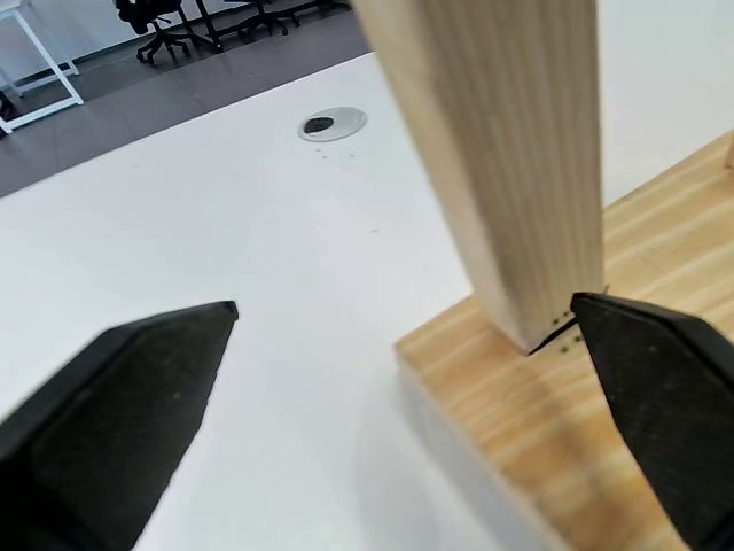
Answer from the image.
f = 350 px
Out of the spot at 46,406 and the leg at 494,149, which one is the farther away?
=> The farther one is the leg at 494,149.
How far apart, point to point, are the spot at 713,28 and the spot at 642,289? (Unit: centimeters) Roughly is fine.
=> It's about 45 centimeters.
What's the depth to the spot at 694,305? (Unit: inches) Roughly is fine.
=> Looks like 5 inches.
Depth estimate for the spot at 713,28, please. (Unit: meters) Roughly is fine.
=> About 0.36 meters.
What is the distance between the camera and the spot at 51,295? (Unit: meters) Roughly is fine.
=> Around 0.22 meters.
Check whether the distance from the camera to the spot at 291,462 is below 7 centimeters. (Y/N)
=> N
